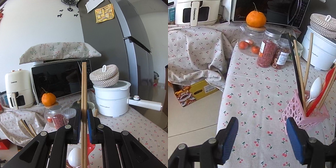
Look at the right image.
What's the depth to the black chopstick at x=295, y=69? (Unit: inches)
7.6 inches

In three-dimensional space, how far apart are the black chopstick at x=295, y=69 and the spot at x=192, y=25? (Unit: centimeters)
44.1 centimeters

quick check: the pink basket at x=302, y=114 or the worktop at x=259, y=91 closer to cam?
the pink basket

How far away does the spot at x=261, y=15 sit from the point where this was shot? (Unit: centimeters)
36.0 centimeters

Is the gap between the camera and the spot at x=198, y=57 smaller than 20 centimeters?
no

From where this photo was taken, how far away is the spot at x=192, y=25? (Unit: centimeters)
36.4 centimeters

